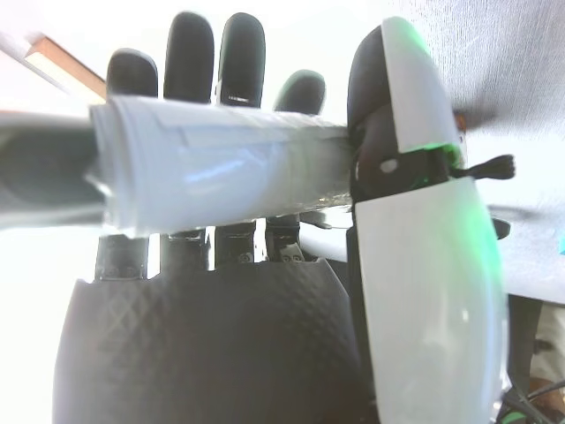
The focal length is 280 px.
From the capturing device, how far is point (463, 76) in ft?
0.448

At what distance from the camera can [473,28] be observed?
0.114 m

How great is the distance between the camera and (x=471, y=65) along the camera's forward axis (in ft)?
0.426

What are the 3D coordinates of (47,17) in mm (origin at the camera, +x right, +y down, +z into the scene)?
(-164, -146, 180)

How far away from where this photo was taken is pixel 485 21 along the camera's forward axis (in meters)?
0.110

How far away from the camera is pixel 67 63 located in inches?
8.44

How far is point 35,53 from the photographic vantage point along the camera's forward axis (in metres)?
0.204

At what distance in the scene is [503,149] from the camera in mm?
175

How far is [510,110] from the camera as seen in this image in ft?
0.480

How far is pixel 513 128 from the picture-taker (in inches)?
6.16

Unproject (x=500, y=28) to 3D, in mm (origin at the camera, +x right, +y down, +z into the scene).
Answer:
(91, -84, 110)

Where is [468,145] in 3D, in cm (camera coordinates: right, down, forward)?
(12.3, -5.5, 18.3)
